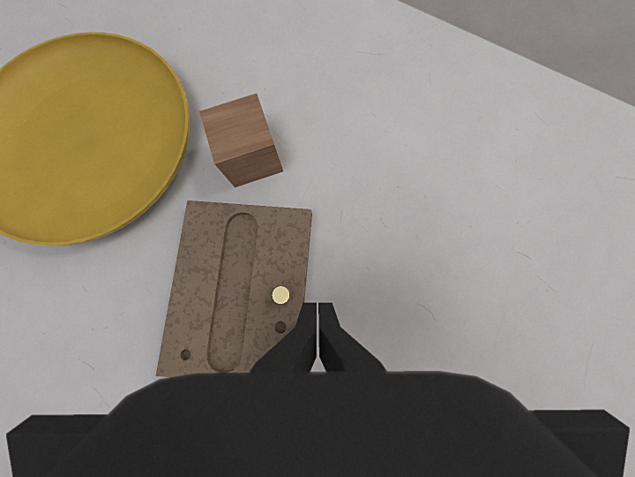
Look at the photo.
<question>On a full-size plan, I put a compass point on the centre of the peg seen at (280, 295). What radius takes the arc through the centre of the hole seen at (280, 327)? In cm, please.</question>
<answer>About 2.1 cm.</answer>
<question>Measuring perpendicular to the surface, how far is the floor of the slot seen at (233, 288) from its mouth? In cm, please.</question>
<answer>About 0.5 cm.</answer>
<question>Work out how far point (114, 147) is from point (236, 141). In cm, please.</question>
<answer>About 12.1 cm.</answer>
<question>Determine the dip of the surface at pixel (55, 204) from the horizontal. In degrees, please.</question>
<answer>About 1 degree.</answer>
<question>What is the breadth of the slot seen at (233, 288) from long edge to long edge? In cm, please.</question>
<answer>About 2.3 cm.</answer>
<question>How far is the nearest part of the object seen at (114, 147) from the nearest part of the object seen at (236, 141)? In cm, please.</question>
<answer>About 1.9 cm.</answer>
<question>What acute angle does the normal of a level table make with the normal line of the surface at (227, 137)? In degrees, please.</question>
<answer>About 0 degrees.</answer>
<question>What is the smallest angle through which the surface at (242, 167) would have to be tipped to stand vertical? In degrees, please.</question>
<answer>About 0 degrees.</answer>
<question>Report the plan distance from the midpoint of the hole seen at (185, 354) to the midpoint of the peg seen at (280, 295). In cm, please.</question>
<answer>About 7.4 cm.</answer>
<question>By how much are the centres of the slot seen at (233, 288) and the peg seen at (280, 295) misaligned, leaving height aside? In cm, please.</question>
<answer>About 3.5 cm.</answer>
